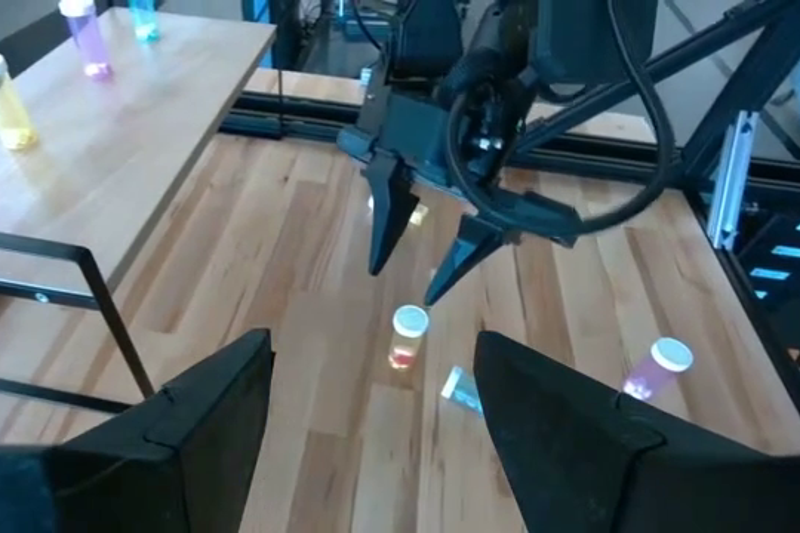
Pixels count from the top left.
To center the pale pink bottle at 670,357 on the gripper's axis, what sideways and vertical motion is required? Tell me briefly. Move 0.239 metres right and 0.129 metres down.
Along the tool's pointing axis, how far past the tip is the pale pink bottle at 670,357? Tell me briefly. 0.219 metres from the fingertips.
